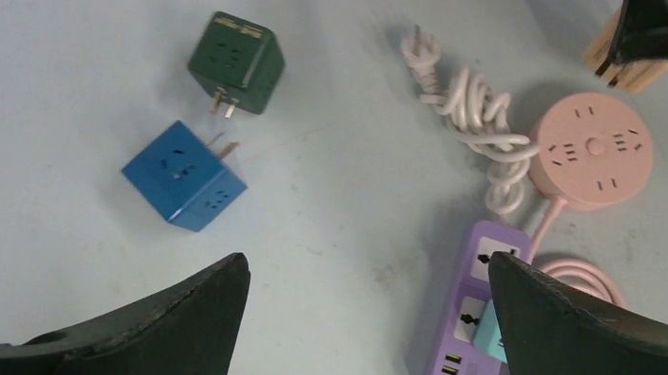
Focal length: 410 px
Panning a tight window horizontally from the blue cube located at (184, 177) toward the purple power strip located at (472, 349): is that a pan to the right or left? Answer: Right
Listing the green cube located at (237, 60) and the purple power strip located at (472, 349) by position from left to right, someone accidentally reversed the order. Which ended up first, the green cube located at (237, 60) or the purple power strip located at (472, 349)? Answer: The purple power strip
